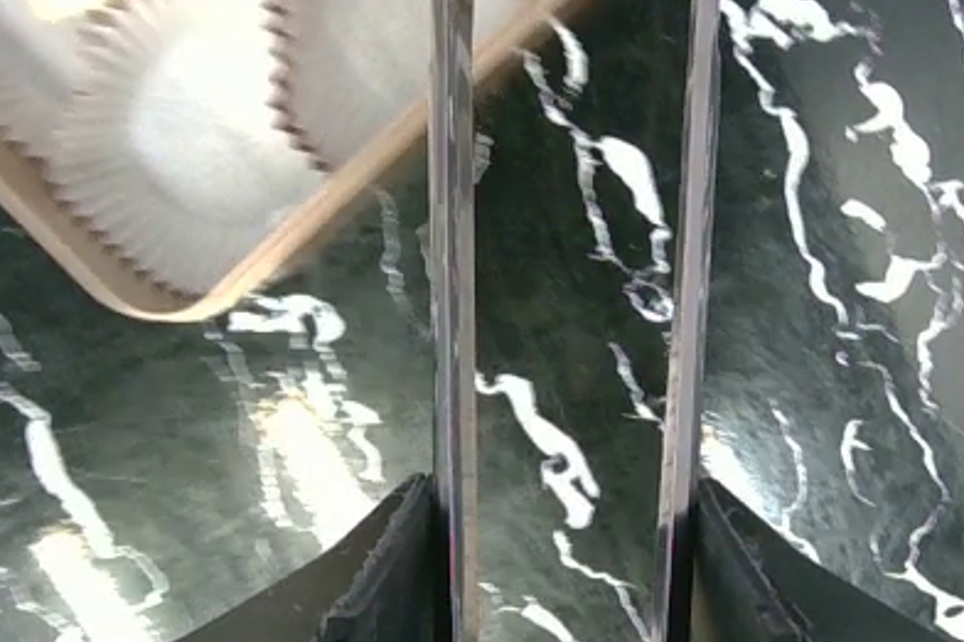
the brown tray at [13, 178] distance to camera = 8.9 inches
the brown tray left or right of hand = left
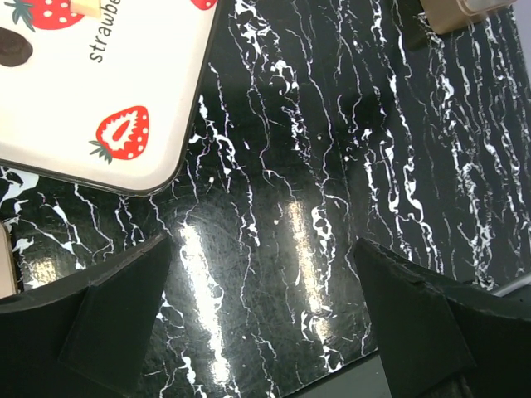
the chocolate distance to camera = 11.0 inches
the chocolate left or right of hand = left
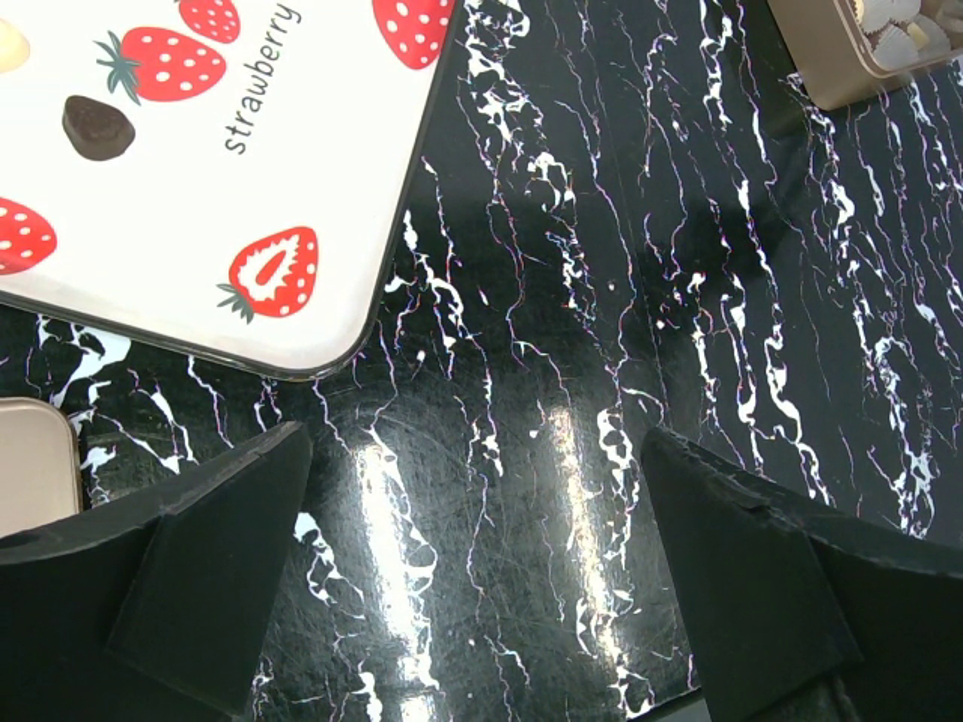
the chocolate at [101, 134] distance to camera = 12.3 inches
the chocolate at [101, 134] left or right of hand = left
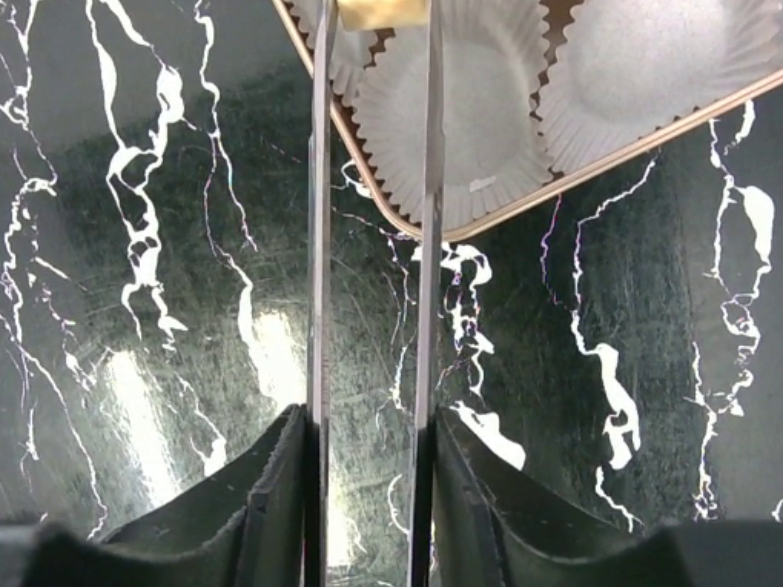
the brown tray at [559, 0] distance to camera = 7.0 inches
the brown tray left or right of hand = right
